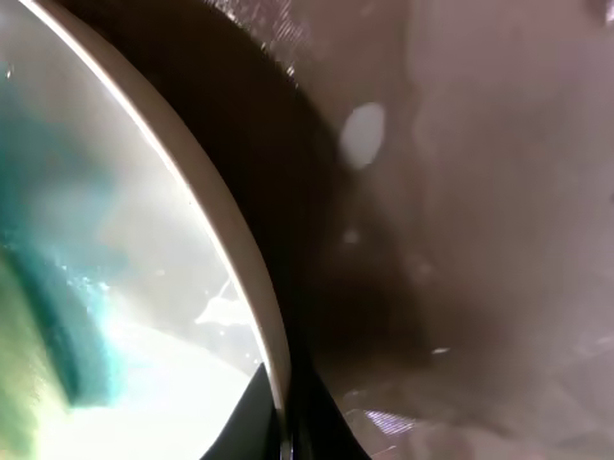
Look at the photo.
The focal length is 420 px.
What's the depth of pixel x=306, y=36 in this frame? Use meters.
0.070 meters
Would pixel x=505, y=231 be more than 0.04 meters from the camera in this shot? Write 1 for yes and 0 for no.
1
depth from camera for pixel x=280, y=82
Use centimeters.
7.4 centimeters
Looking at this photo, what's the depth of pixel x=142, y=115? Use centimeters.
7.7 centimeters
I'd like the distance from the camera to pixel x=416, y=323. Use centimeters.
8.2 centimeters
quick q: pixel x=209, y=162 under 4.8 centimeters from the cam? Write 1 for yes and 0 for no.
0
